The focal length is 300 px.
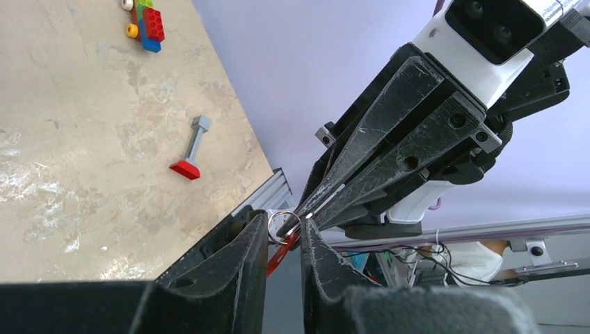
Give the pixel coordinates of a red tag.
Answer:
(278, 255)

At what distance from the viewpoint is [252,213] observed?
31.87 inches

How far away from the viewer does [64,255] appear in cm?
47.8

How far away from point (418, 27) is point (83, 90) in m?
0.706

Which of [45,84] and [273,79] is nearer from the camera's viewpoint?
[45,84]

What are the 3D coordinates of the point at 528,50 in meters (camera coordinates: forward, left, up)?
(0.150, -0.116, 0.060)

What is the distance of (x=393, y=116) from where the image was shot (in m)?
0.168

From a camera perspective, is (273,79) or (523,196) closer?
(523,196)

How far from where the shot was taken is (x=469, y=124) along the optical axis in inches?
6.10

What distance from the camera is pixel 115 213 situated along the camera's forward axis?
554 mm

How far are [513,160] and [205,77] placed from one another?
79.9 centimetres

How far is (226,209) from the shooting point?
78.0 centimetres

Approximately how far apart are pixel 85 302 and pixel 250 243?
2.77 inches

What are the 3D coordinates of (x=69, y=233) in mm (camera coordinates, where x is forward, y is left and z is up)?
(490, 381, -106)

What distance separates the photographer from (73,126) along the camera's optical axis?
0.528 m

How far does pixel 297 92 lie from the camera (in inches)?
33.91

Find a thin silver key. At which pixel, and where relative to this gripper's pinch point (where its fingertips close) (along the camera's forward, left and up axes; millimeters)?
(327,199), offset (20, -24, 8)

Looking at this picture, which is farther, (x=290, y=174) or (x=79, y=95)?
(x=290, y=174)

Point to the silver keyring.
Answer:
[284, 227]
